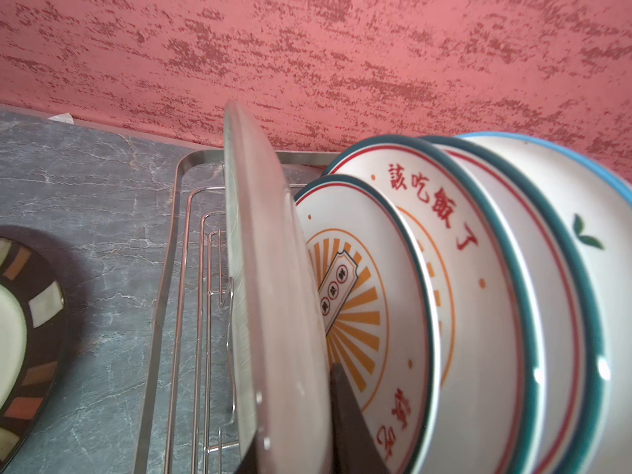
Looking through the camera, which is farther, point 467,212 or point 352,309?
point 352,309

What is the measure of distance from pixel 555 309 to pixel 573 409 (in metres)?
0.031

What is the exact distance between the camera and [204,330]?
250 mm

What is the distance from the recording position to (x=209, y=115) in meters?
0.357

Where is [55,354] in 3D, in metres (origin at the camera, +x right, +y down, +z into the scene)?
(-0.195, 0.082, 0.193)

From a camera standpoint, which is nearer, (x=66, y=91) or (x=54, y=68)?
(x=54, y=68)

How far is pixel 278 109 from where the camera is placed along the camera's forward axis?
1.132 feet

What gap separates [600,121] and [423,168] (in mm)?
380

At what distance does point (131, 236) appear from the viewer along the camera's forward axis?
0.281 m

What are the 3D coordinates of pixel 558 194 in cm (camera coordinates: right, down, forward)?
(12.2, -2.0, 13.8)

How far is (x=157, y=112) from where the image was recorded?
0.360 meters

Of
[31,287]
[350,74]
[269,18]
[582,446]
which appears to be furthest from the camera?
[350,74]

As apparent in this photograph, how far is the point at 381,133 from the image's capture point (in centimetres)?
36.4

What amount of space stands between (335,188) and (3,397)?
272 millimetres

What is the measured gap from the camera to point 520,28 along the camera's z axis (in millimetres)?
263

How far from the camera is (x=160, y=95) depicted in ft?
1.111

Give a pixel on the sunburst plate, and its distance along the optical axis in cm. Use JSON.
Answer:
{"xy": [363, 286], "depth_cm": 15.3}

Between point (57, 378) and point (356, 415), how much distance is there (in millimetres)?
263
